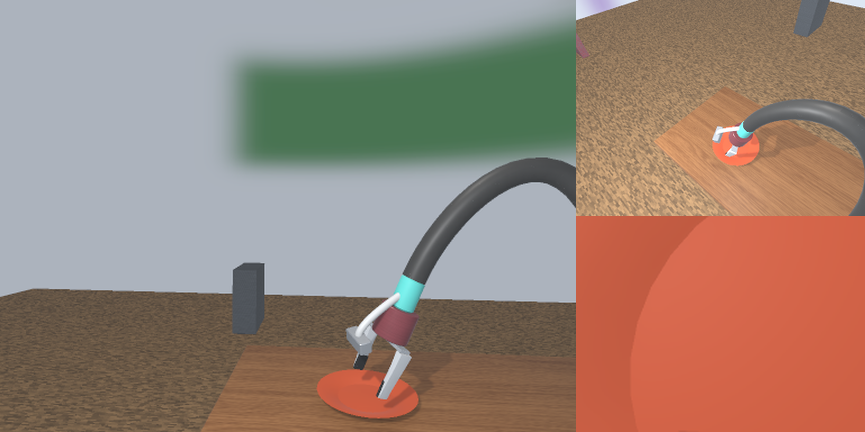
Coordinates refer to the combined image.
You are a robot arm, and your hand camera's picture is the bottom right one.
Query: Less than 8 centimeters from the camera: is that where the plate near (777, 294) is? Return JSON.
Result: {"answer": false}
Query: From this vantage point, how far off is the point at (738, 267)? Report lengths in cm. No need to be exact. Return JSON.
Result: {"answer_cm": 13}
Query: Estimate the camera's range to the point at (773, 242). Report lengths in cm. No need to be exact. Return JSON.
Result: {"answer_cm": 13}
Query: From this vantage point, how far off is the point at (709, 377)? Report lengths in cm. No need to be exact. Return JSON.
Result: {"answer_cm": 14}
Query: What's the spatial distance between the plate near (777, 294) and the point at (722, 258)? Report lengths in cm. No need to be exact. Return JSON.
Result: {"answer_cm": 2}
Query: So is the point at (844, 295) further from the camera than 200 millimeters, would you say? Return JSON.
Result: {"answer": false}
